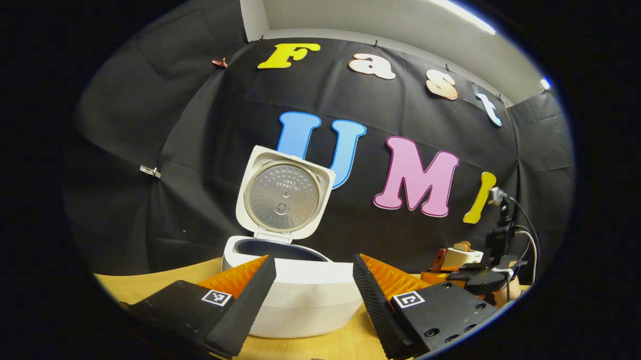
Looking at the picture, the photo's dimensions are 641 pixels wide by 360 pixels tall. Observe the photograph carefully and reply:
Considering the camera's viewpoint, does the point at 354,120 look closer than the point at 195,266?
No

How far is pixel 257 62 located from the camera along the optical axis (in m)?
0.700

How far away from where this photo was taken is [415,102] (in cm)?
61.3

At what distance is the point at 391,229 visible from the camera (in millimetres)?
603

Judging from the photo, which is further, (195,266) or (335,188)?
(335,188)

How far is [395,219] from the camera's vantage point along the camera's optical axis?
0.600 meters

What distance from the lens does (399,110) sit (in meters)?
0.612

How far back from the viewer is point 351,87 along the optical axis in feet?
2.101

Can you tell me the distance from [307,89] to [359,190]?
520 mm

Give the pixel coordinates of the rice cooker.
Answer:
[295, 300]

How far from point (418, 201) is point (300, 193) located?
0.451m

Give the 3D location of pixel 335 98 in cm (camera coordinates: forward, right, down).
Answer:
(63.0, 6.1, -38.0)

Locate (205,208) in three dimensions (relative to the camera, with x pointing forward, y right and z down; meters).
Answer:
(0.615, -0.494, 0.140)

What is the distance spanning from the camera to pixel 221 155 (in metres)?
0.630

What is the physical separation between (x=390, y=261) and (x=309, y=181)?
527 mm

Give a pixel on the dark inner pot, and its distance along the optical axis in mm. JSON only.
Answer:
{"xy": [276, 249], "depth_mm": 396}

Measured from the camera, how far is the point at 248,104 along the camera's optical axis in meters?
0.639

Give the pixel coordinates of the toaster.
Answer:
(460, 255)

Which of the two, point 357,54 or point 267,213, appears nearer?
point 267,213

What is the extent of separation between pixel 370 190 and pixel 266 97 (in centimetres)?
61.0
